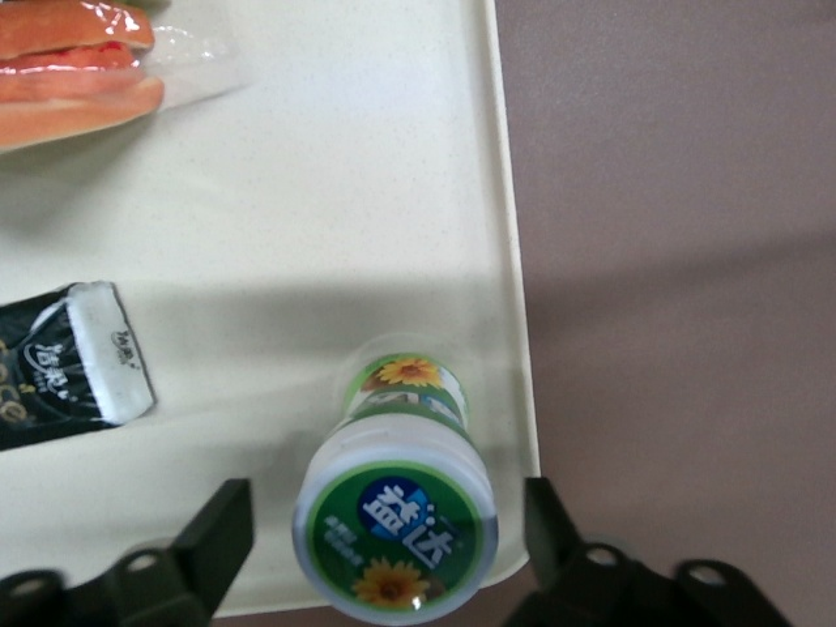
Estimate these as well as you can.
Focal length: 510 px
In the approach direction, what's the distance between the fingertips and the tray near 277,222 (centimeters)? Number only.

5.0

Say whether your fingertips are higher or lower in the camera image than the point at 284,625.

higher

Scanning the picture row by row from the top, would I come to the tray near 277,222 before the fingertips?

yes

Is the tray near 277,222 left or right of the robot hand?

left

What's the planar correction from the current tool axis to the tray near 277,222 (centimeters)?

left by 4.7; up by 8.3

